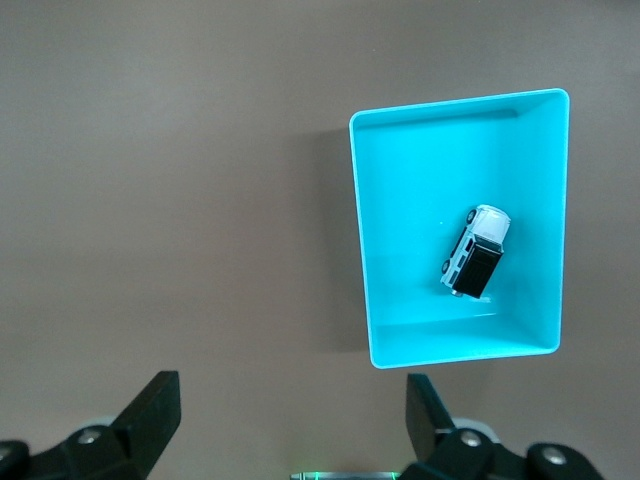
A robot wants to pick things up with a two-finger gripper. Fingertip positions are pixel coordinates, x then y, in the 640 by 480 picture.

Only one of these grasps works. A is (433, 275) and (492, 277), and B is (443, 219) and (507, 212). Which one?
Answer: A

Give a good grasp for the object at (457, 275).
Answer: [[445, 250], [508, 248]]

